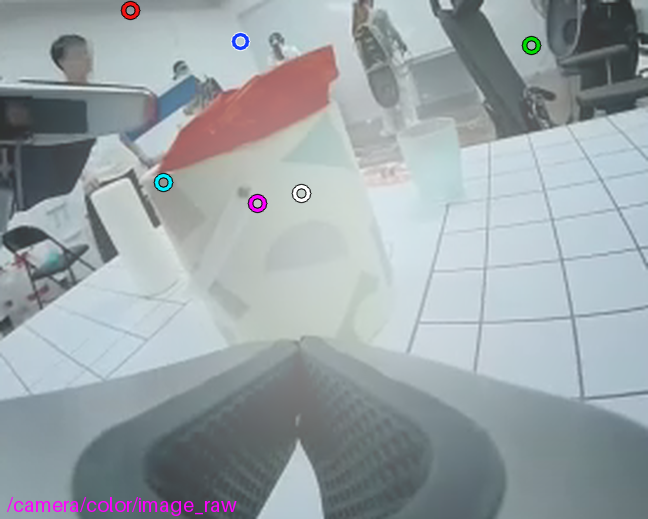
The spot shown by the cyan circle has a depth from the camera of 0.7 ft.
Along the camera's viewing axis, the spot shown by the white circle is 0.8 ft out.
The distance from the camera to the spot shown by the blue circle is 16.4 ft.
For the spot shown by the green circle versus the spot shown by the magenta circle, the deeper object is the spot shown by the green circle.
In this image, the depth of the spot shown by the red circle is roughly 11.0 ft.
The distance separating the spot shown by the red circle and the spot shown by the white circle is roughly 16.3 ft.
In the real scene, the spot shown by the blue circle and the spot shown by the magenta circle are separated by 20.0 ft, point to point.
